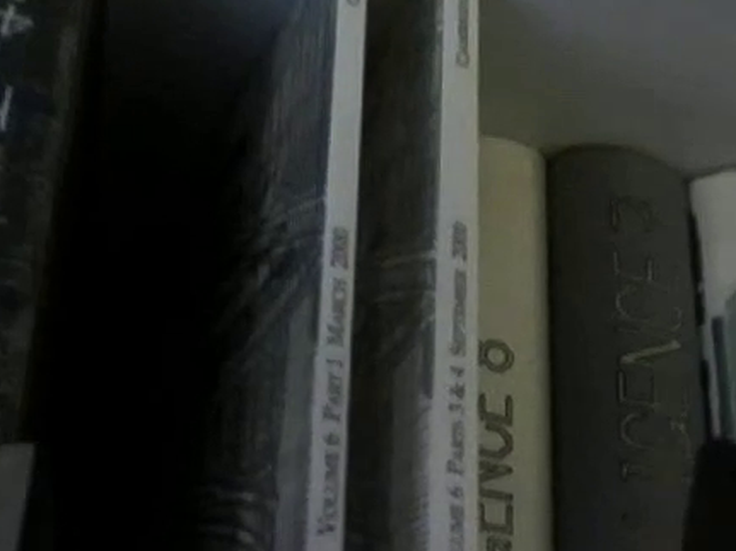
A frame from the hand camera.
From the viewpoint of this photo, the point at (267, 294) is 24.4 cm away.
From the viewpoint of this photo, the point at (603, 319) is 30.4 cm away.
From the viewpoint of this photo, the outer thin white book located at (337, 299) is 20.9 cm away.
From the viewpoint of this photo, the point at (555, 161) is 33.0 cm away.
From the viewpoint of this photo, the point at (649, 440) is 29.0 cm away.
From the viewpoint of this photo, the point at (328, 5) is 25.0 cm away.
